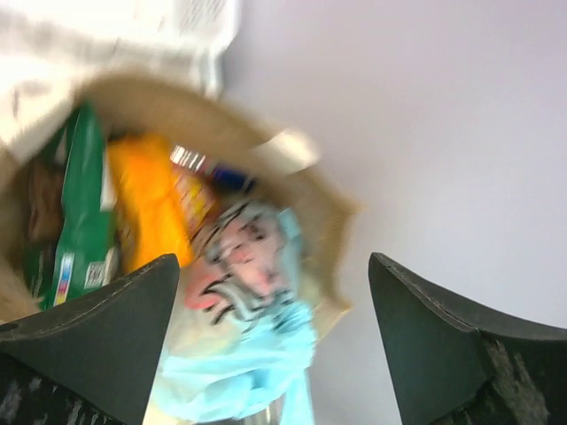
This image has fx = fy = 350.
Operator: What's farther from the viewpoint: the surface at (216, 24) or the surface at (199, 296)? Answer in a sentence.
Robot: Between the surface at (199, 296) and the surface at (216, 24), the one that lies farther from the camera is the surface at (216, 24).
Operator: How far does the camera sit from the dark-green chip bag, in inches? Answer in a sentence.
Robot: Seen from the camera, the dark-green chip bag lies at a depth of 10.4 in.
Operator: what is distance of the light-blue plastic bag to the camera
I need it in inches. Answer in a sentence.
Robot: The light-blue plastic bag lies at roughly 11.9 in from the camera.
